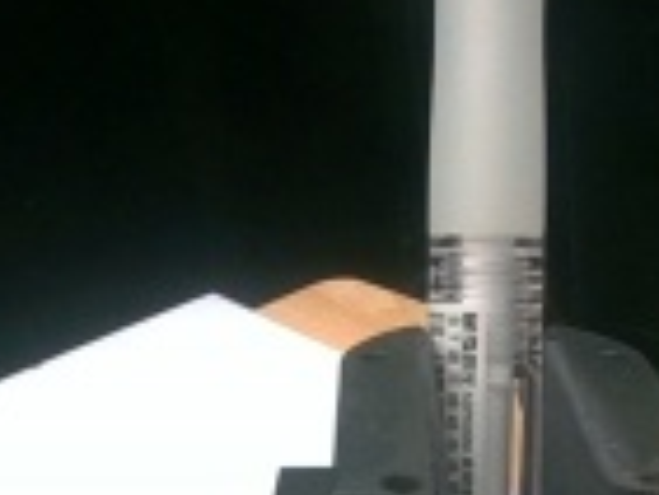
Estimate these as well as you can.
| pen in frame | yes |
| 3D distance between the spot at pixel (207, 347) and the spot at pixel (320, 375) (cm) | 8.5 |
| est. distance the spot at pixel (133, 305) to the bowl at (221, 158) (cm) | bowl not found |
